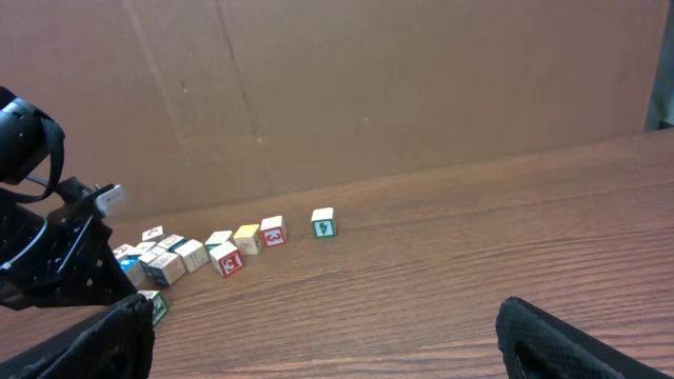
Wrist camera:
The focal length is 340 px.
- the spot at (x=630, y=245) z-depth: 13.8 inches.
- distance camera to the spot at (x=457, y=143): 23.8 inches.
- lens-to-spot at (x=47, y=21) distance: 21.1 inches.
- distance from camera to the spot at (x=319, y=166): 24.7 inches.
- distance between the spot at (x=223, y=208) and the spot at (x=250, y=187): 2.5 inches.
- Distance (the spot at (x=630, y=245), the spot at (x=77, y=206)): 22.1 inches.
